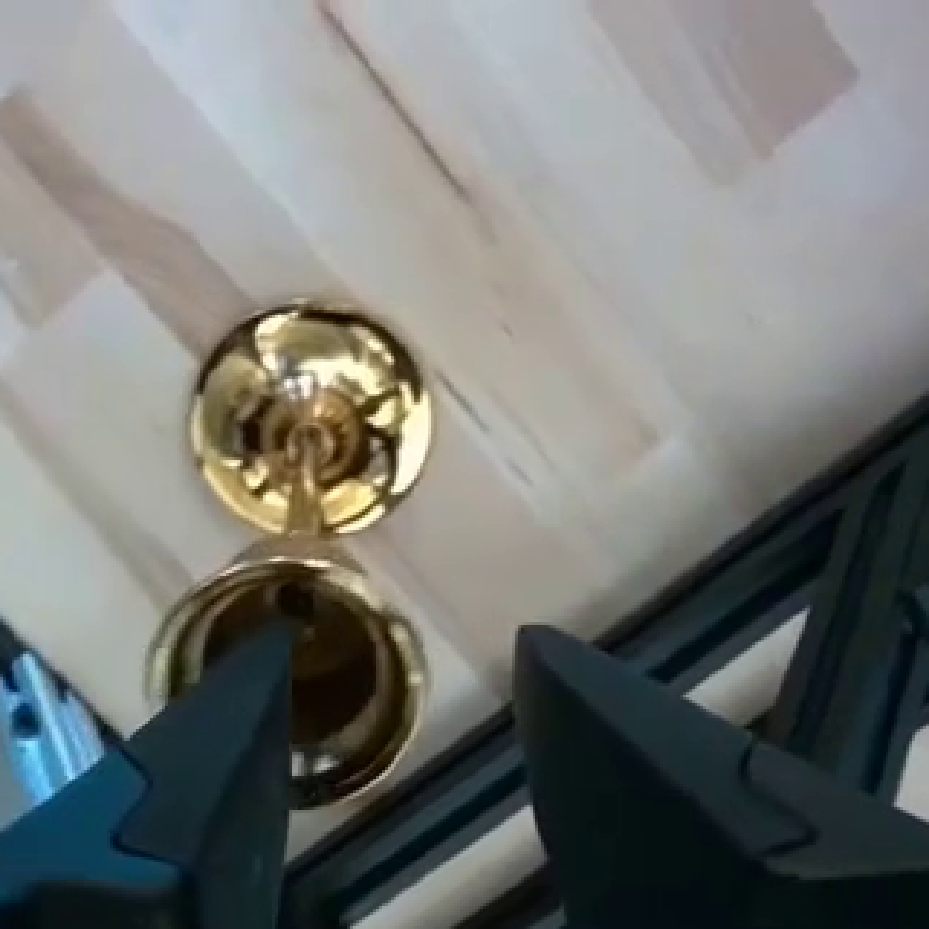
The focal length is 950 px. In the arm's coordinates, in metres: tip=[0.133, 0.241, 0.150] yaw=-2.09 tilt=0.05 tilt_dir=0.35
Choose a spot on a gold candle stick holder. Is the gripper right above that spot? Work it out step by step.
Gold candle stick holder: pixel (314, 421)
Where the gripper would land: (397, 405)
Gap right in the picture ≈ -0.022 m
Gap up in the picture ≈ -0.003 m
Picture right, in the arm's axes = (cos(yaw), sin(yaw)) = (cos(-2.09), sin(-2.09)) = (-0.496, -0.868)
Picture up, in the arm's axes = (-sin(yaw), cos(yaw)) = (0.868, -0.496)
Move = gap right · picture right + gap up · picture up = -0.022 · (-0.496, -0.868) + (-0.003) · (0.868, -0.496) = (0.008, 0.021) m
New position = tip + move = (0.133, 0.241) + (0.008, 0.021) = (0.141, 0.262) m
Length of the move = √(0.008² + 0.021²) = 0.022 m
Lined up (within 0.02 m)? 0.022 ≥ 0.02, so no
